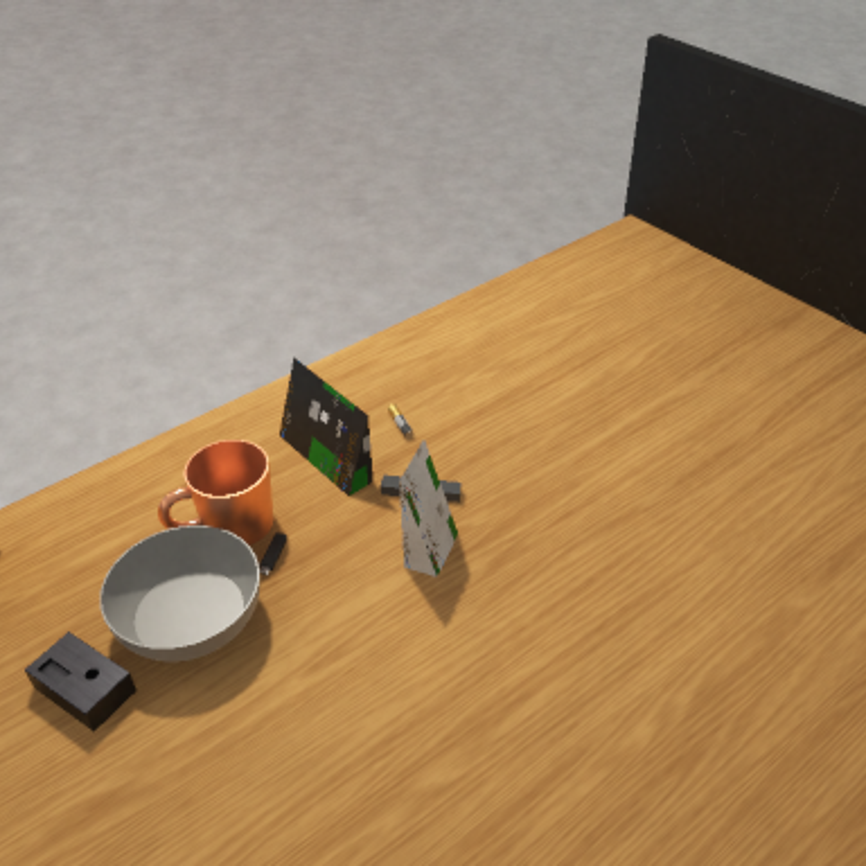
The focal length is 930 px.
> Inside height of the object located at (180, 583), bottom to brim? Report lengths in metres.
0.037
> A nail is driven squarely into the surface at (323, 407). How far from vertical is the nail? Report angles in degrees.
71
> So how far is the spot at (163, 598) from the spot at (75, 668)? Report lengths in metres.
0.091
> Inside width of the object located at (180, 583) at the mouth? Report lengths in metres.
0.119
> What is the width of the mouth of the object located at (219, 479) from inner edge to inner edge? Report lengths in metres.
0.067
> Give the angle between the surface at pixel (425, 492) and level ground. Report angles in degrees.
74
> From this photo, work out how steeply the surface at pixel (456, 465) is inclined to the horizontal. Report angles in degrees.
0
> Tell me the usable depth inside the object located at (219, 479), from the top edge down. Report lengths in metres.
0.065
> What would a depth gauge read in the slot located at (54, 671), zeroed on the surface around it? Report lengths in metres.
0.005
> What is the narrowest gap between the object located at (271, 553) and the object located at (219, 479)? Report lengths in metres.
0.009
